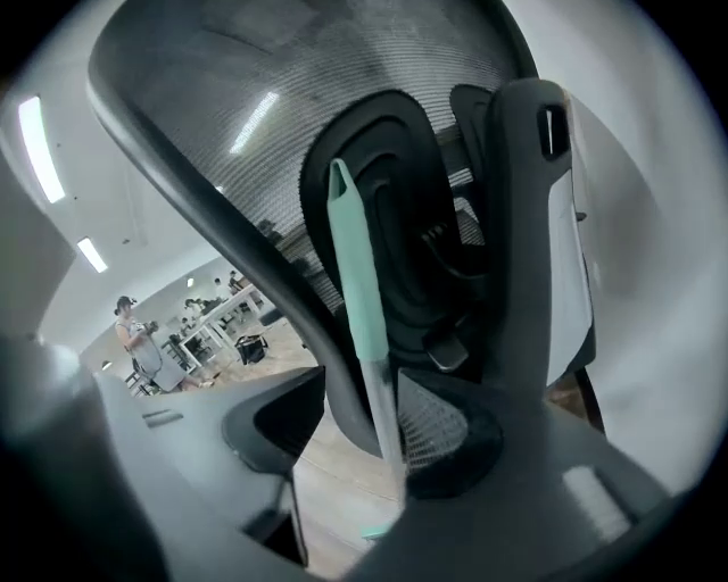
Please report the distance between the lens and the spot at pixel (201, 251). Roughly is fine.
3.7 m.
distance camera the spot at pixel (249, 343)
Roughly is fine.
1.7 m.
Work out how far the spot at pixel (250, 362) is from the camera's viewpoint. Roughly is fine.
1.7 m.
Tell me which of the spot at pixel (215, 324) and the spot at pixel (216, 267) sits nearer to the lens.
The spot at pixel (215, 324).
